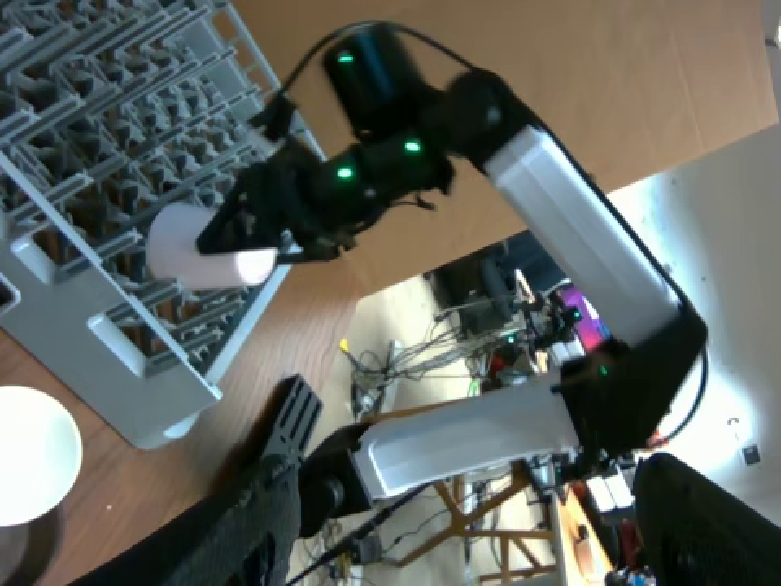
Given the gripper's current pointing direction, how far ahead of the fingertips is the white cup at (10, 437)? Roughly is fine. Answer: 159 mm
Left or right: where is the white cup at (10, 437) relative to the jaws? Answer: left
